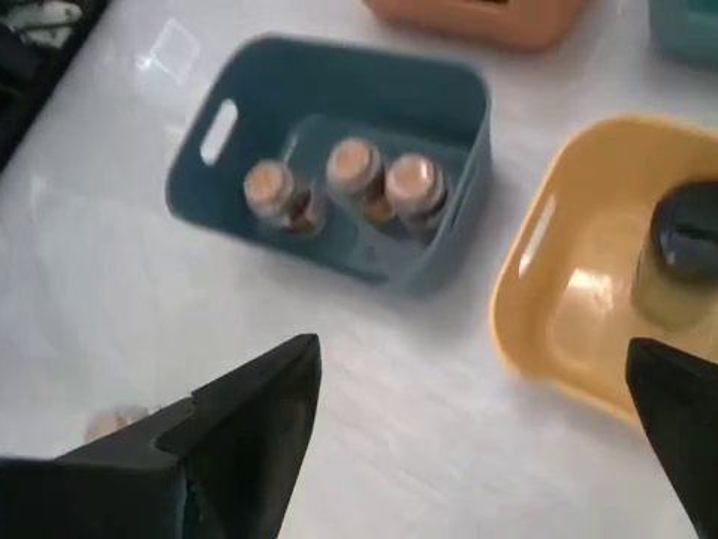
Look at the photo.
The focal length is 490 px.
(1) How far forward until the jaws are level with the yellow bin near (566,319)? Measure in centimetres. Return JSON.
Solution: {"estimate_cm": 16.9}
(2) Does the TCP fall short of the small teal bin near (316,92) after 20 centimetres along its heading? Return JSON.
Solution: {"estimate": true}
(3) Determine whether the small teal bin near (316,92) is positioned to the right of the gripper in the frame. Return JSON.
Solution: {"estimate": false}
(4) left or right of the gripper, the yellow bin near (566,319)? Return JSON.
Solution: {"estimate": "right"}
